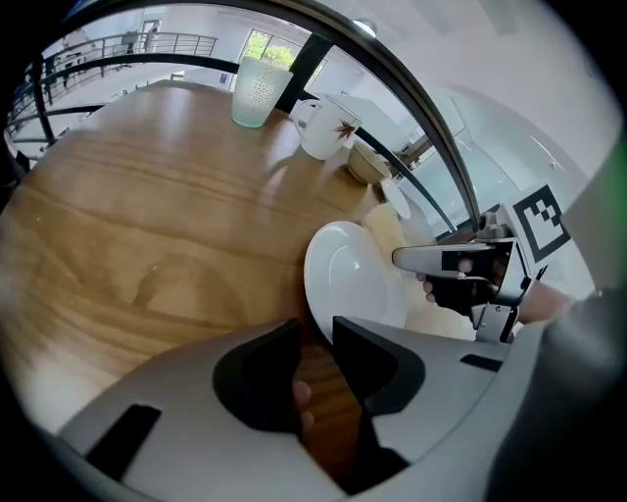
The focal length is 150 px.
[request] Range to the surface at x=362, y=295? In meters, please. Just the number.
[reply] 0.156
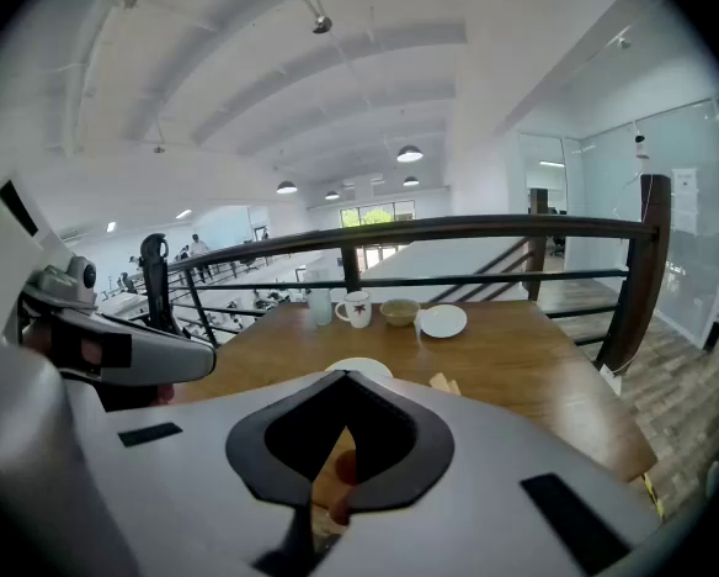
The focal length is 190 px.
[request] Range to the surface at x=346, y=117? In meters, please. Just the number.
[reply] 2.795
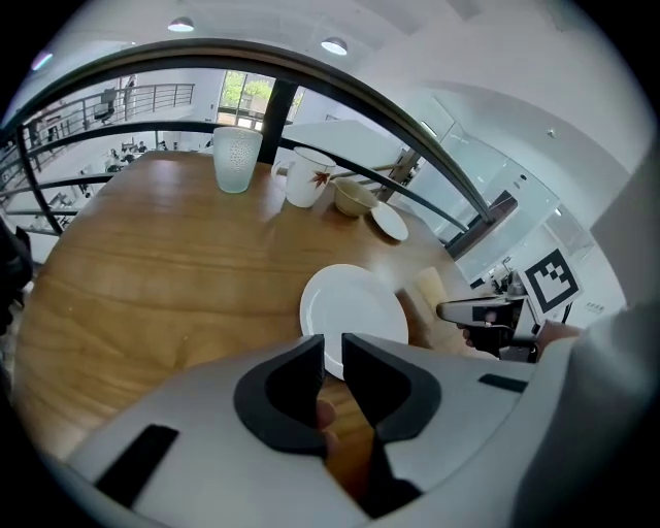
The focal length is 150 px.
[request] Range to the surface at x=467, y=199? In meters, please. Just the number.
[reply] 0.694
